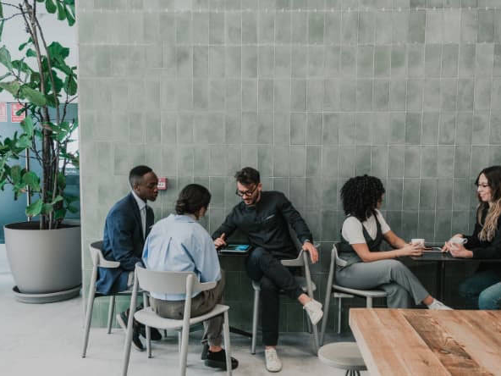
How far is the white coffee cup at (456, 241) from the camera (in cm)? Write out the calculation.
Edge pixels: (449, 239), (466, 242)
Real size ≈ 12.2 cm
Size in pixels = √((466 − 449)² + (242 − 239)²) = 17 px
Focal length ≈ 460 px
Depth = focal length × real size / size in pixels = 460 × 12.2 / 17 = 330.1 cm
